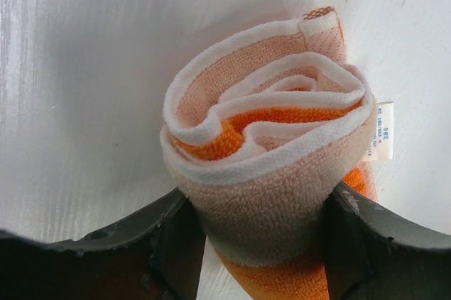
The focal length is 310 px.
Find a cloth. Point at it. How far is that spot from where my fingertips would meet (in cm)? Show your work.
Where the fingertips would meet: pixel (262, 173), depth ≈ 14.9 cm
Cloth: pixel (270, 105), depth ≈ 10.8 cm
Ahead = object depth − fingertip depth = 10.8 − 14.9 = -4.1 cm
Right of the fingertips ≈ 0.4 cm
Down from the fingertips ≈ -2.9 cm
Distance = √(ahead² + right² + down²) = √((-4.1)² + 0.4² + (-2.9)²) = 5.0 cm
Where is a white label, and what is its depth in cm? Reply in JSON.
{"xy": [381, 145], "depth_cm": 23.3}
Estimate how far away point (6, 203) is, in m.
0.124
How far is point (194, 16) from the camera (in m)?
0.124
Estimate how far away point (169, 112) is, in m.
0.105
